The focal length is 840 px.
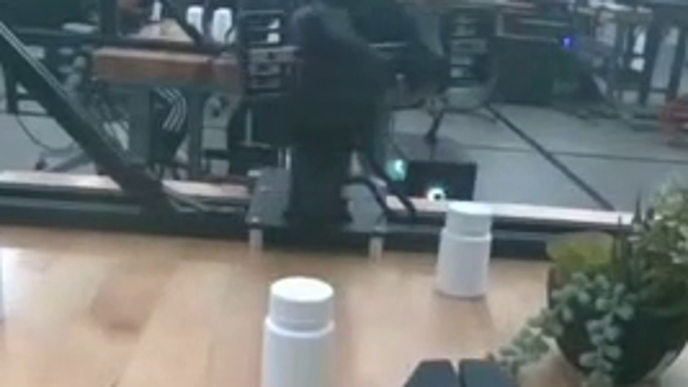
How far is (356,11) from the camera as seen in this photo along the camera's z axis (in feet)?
1.989

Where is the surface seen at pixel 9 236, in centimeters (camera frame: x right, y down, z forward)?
(-28.6, 3.7, 72.1)

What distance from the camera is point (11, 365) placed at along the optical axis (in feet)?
1.645

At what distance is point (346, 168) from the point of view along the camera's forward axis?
2.479 feet

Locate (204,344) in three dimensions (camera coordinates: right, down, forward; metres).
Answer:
(-0.092, 0.100, 0.549)

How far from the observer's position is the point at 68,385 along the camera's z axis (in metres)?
0.483

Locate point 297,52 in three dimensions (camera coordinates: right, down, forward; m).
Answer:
(-0.031, -0.093, 0.572)

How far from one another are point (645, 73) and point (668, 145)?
0.498m

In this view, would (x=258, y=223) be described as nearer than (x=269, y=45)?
No

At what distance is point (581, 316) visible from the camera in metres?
0.519

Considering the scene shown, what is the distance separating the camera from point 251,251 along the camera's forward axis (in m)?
0.732

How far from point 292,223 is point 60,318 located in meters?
0.236

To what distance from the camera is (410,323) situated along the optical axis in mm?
608

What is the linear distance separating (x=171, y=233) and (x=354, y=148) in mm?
181

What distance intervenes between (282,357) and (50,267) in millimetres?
280

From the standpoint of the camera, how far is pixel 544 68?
4571 mm

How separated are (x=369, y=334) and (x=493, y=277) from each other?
17.2cm

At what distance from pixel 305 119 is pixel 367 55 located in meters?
0.176

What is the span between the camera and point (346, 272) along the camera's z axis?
702 millimetres
